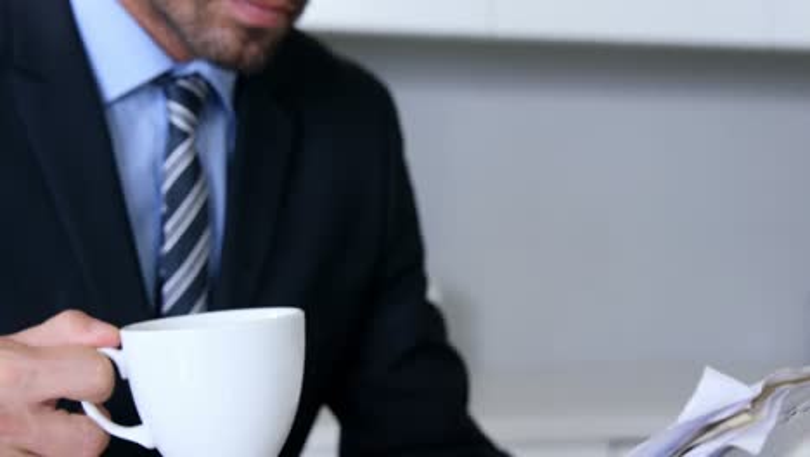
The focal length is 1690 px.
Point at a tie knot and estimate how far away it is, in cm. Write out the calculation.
Location: (187, 96)
Endpoints: (184, 118), (189, 75)
Span in pixels = √((189 − 184)² + (118 − 75)²) = 43 px
Physical span ≈ 3.5 cm
Depth = focal length × physical span / span in pixels = 1690 × 3.5 / 43 = 137.6 cm
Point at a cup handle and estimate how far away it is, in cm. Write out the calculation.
Location: (109, 424)
Endpoints: (101, 350), (128, 440)
Span in pixels = √((128 − 101)² + (440 − 350)²) = 94 px
Physical span ≈ 5.2 cm
Depth = focal length × physical span / span in pixels = 1690 × 5.2 / 94 = 93.5 cm
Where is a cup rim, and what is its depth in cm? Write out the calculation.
Location: (212, 321)
Endpoints: (122, 329), (302, 312)
Span in pixels = √((302 − 122)² + (329 − 312)²) = 181 px
Physical span ≈ 10.3 cm
Depth = focal length × physical span / span in pixels = 1690 × 10.3 / 181 = 96.2 cm
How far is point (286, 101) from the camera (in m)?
1.50
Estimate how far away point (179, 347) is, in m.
0.89
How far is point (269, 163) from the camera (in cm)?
143.0
